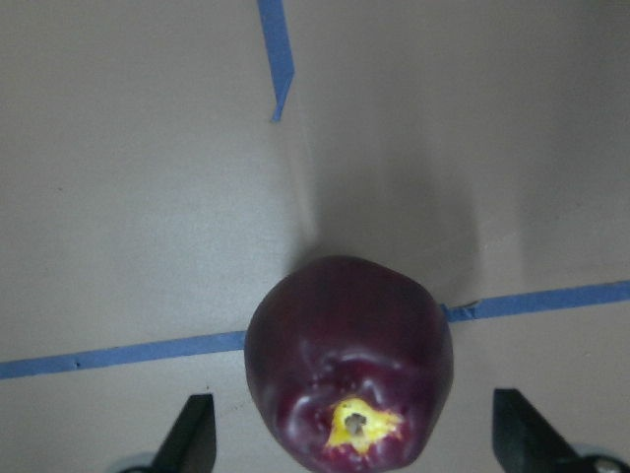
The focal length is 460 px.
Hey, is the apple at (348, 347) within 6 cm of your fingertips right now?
yes
